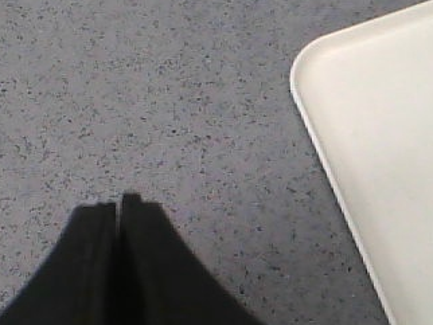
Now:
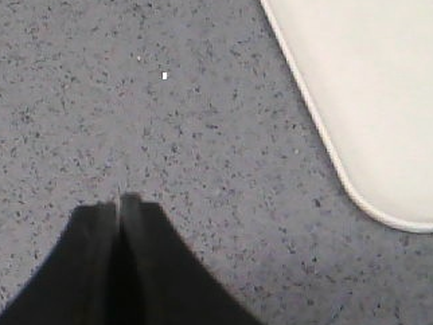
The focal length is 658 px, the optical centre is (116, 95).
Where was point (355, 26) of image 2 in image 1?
[401, 163]
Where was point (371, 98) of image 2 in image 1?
[418, 241]
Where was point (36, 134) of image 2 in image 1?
hidden
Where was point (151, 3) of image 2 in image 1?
[209, 134]
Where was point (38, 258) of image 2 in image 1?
out of view
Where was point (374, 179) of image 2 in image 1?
out of view
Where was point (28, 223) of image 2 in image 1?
out of view
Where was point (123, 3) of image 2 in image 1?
[183, 134]
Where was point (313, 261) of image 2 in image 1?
out of view
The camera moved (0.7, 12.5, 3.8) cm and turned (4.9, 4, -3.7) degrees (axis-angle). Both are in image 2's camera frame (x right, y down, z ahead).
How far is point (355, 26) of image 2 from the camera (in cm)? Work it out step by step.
Match in image 1: (401, 163)
Lens distortion: small
Without the rotation = (401, 163) rotated by (-4.9, -4, 3.7) degrees = (345, 235)
Shift in y = 235 - 26 = 209 px
Pixels from centre = 235 - 95 = 140 px
Depth = (focal length * move down - pixels from centre * move ahead) / shift = (658 * 12.5 - 140 * 3.8) / 209 = (8225 - 532) / 209 = 7693 / 209 = 36.8 cm
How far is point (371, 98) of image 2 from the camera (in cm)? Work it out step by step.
Match in image 1: (418, 241)
Lens distortion: small
Without the rotation = (418, 241) rotated by (-4.9, -4, 3.7) degrees = (359, 314)
Shift in y = 314 - 98 = 216 px
Pixels from centre = 314 - 95 = 219 px
Depth = (focal length * move down - pixels from centre * move ahead) / shift = (658 * 12.5 - 219 * 3.8) / 216 = (8225 - 832.2) / 216 = 7392.8 / 216 = 34.2 cm
